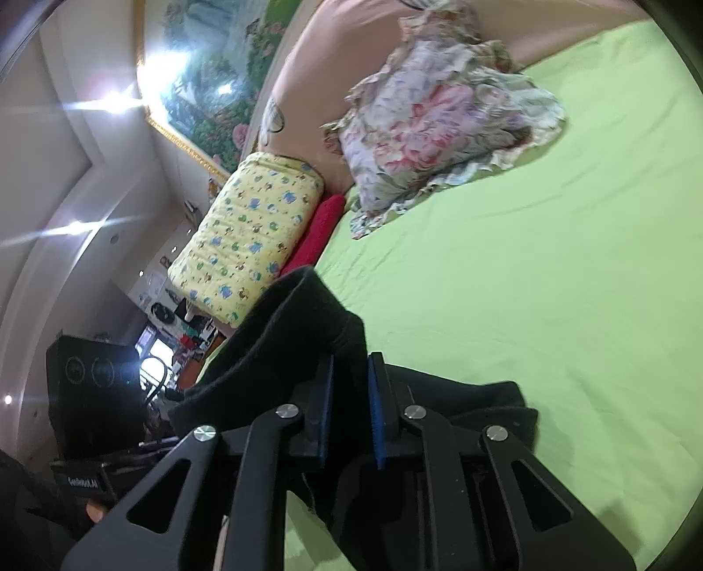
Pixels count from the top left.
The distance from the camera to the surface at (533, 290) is 156 mm.
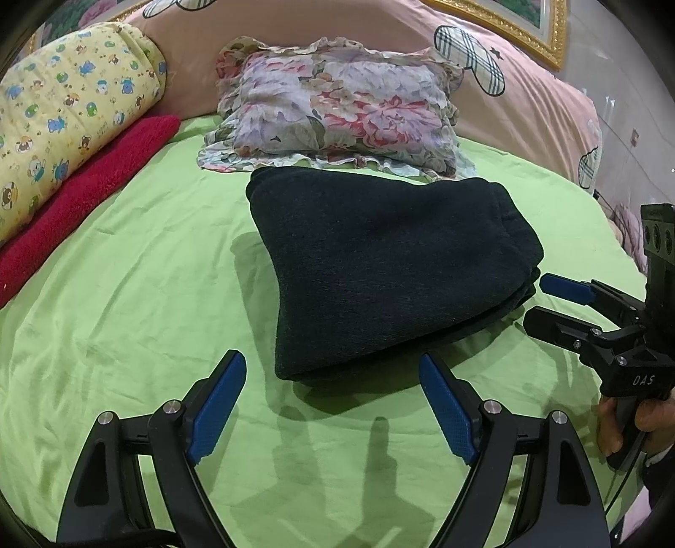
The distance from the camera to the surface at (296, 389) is 146 mm.
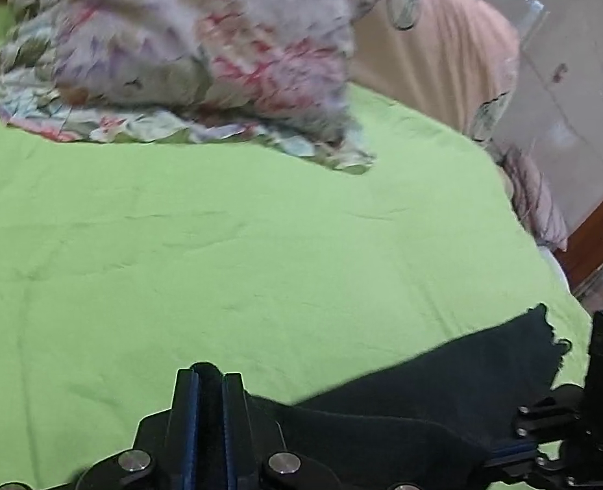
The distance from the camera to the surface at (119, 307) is 219 mm.
